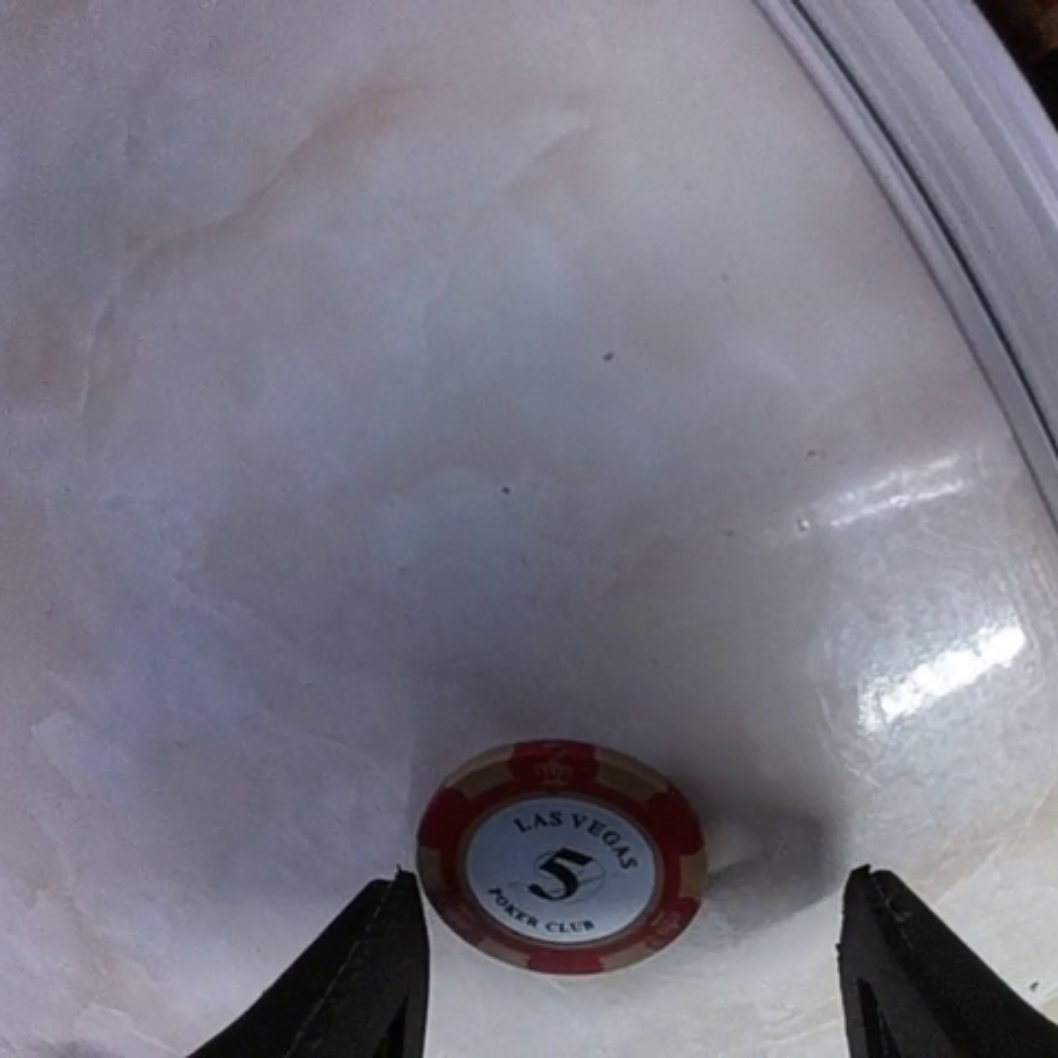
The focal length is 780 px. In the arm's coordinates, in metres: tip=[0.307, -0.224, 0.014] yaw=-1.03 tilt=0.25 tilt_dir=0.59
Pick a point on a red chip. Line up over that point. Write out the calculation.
Red chip: at (563, 860)
Going straight down, the gripper lands at: (631, 905)
Gap right in the image ≈ -0.009 m
Gap up in the image ≈ 0.008 m
Image right, in the arm's axes = (cos(yaw), sin(yaw)) = (cos(-1.03), sin(-1.03)) = (0.515, -0.857)
Image up, in the arm's axes = (-sin(yaw), cos(yaw)) = (0.857, 0.515)
Move = gap right × image right + gap up × image up = -0.009 × (0.515, -0.857) + 0.008 × (0.857, 0.515) = (0.002, 0.012) m
Goal = tip + move = (0.307, -0.224) + (0.002, 0.012) = (0.309, -0.212) m
Distance to move = √(0.002² + 0.012²) = 0.012 m
Lined up to begin with (within 0.02 m)? 0.012 < 0.02, so yes
